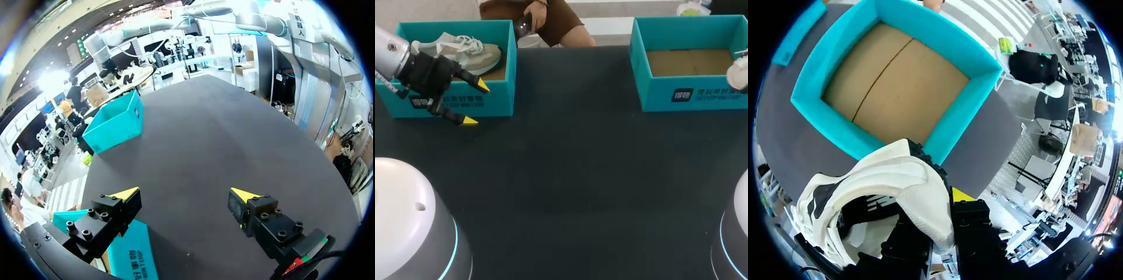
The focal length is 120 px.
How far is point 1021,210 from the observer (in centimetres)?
138.4

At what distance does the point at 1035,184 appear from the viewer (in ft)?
4.614

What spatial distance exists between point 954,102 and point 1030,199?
193.3 cm

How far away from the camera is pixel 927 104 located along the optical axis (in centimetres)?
30.8

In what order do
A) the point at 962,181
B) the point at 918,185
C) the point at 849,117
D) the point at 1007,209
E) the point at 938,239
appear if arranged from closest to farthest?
the point at 938,239 → the point at 918,185 → the point at 849,117 → the point at 962,181 → the point at 1007,209

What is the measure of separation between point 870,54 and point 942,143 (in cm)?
31.0

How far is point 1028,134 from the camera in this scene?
1548mm

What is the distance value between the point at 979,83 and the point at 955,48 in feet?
0.333

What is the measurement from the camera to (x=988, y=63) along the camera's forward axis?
206mm

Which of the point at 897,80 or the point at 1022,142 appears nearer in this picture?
the point at 897,80

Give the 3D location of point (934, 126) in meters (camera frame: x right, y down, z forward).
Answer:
(-0.028, -0.045, 0.331)

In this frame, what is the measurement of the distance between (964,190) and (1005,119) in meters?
0.304

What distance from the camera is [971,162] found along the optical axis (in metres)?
0.408

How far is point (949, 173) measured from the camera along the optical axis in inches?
15.53

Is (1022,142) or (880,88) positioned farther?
(1022,142)

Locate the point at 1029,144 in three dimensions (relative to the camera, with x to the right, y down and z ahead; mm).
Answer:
(1329, 14, 1611)

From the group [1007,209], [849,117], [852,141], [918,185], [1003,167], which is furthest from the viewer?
[1003,167]

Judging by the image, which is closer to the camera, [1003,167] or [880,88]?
[880,88]

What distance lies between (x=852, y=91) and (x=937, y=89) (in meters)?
0.236

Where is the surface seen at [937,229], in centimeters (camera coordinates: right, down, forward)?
(-0.4, 5.2, 6.1)

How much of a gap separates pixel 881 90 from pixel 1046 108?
1176 millimetres

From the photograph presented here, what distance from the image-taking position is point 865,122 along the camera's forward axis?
27.2 centimetres

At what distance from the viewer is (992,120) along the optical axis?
0.390 metres
